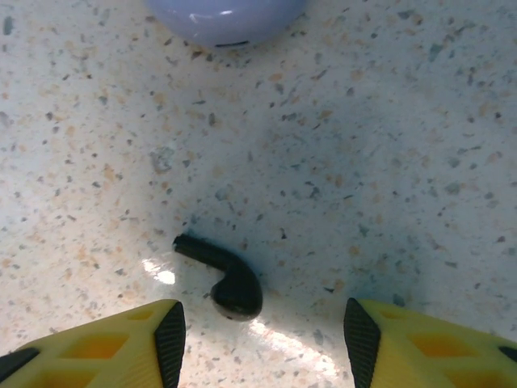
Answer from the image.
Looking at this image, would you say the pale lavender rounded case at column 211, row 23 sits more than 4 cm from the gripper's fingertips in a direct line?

yes

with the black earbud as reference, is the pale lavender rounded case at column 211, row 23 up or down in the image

up

